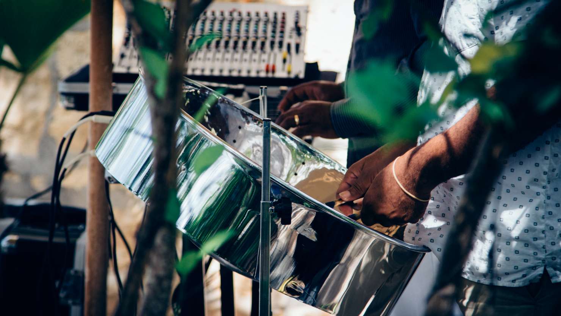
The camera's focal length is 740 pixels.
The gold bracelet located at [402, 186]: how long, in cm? 6.7 cm.
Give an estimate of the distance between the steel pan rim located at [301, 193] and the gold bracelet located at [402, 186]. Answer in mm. 150 mm.
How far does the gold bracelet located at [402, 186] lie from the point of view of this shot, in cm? 105.2 cm.
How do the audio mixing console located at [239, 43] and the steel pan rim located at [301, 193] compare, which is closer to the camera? The steel pan rim.
